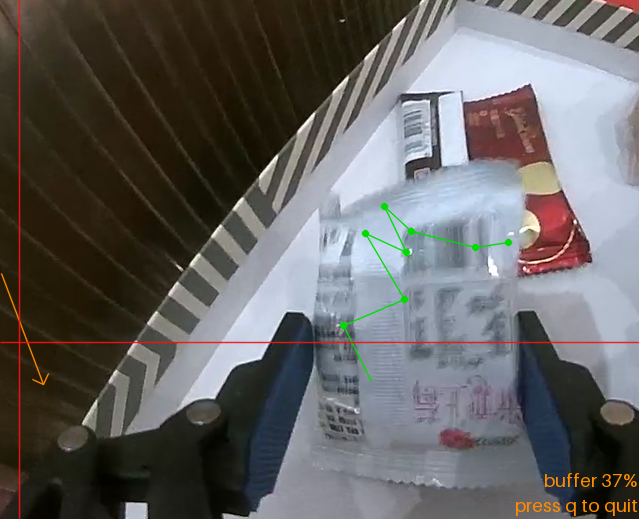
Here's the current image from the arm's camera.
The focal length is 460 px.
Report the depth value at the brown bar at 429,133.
16.6 cm

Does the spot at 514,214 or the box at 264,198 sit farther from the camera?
the box at 264,198

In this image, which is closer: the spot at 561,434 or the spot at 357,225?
the spot at 561,434

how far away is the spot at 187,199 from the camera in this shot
32.2 cm

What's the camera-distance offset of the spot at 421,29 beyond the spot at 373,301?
6.6 cm

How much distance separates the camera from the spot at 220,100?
31.3 cm

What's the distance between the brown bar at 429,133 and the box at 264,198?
6.8 cm

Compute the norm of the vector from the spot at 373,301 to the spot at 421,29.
13.0 cm

